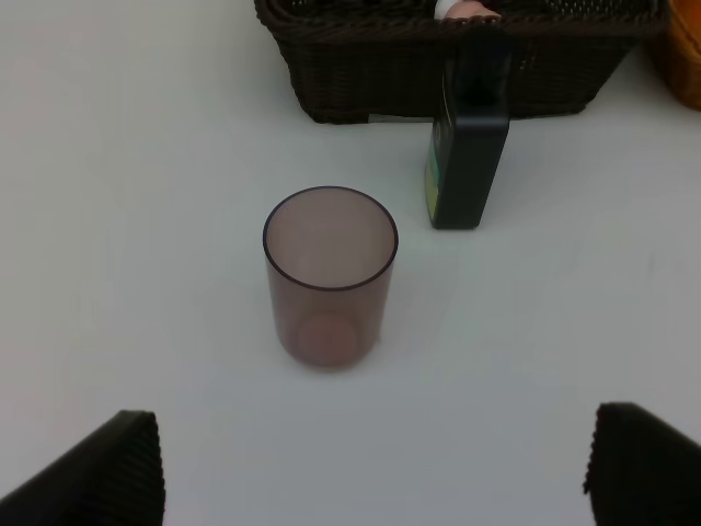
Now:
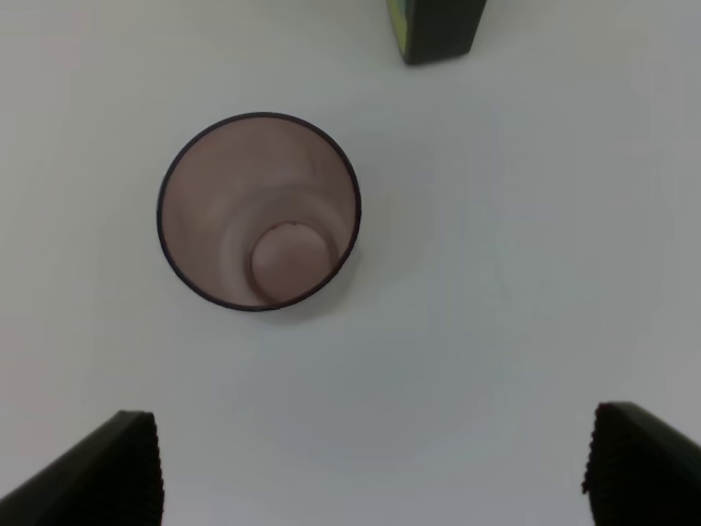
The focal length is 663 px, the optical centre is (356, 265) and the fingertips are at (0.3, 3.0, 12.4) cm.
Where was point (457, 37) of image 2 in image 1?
[470, 209]
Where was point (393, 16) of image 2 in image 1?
[428, 192]
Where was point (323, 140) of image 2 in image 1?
[386, 217]
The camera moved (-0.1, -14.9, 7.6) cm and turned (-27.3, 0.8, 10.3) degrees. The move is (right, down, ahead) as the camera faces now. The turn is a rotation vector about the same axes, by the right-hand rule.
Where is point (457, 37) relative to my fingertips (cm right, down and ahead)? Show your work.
Match in image 1: (470, 209)
Lens distortion: small
Without the rotation = (470, 209) rotated by (27.3, -0.8, -10.3) degrees = (434, -173)
Shift in y = -173 - 37 = -210 px
Pixels from centre = -173 - 265 = -438 px
Depth = (focal length * move down - pixels from centre * move ahead) / shift = (663 * (-14.9) - (-438) * 7.6) / (-210) = (-9878.7 - (-3328.8)) / (-210) = -6549.9 / (-210) = 31.2 cm
Right of the camera = (x - centre x) * depth / focal length = (457 - 356) * 31.2 / 663 = 4.8 cm
Down from the camera = (y - centre y) * depth / focal length = (37 - 265) * 31.2 / 663 = -10.7 cm
From the fingertips = (right, down, depth) - fingertips = (4.8, -10.7, 31.2) - (0.3, 3.0, 12.4) = (4.5, -13.7, 18.8) cm
Is that point where the fingertips would close? no
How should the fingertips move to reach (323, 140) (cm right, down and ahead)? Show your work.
Match in image 1: (386, 217)
Lens distortion: small
Without the rotation = (386, 217) rotated by (27.3, -0.8, -10.3) degrees = (338, -143)
Shift in y = -143 - 140 = -283 px
Pixels from centre = -143 - 265 = -408 px
Depth = (focal length * move down - pixels from centre * move ahead) / shift = (663 * (-14.9) - (-408) * 7.6) / (-283) = (-9878.7 - (-3100.8)) / (-283) = -6777.9 / (-283) = 24.0 cm
Right of the camera = (x - centre x) * depth / focal length = (323 - 356) * 24.0 / 663 = -1.2 cm
Down from the camera = (y - centre y) * depth / focal length = (140 - 265) * 24.0 / 663 = -4.5 cm
From the fingertips = (right, down, depth) - fingertips = (-1.2, -4.5, 24.0) - (0.3, 3.0, 12.4) = (-1.5, -7.5, 11.6) cm
Is that point where the fingertips would close? no
